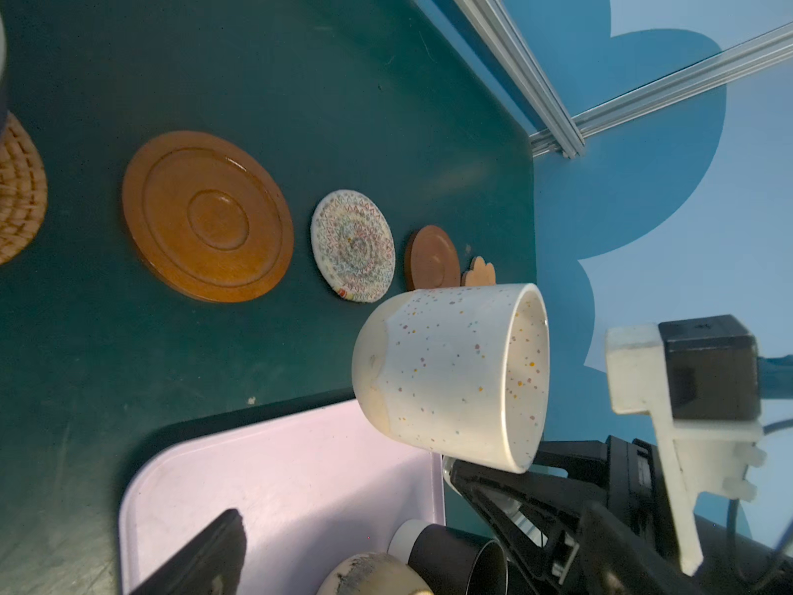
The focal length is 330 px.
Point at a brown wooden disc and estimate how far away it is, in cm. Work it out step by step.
Location: (208, 216)
Endpoints: (138, 251), (274, 183)
Apparent size = √((274 - 138)² + (251 - 183)²) = 152 px
Actual size ≈ 10.3 cm
Depth = focal length · actual size / apparent size = 330 · 10.3 / 152 = 22.4 cm
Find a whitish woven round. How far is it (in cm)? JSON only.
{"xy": [352, 251], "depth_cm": 32.2}
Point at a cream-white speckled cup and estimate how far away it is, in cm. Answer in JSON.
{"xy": [451, 380], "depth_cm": 14.8}
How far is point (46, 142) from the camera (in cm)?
17.5
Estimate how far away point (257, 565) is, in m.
0.250
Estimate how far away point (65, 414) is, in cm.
17.7
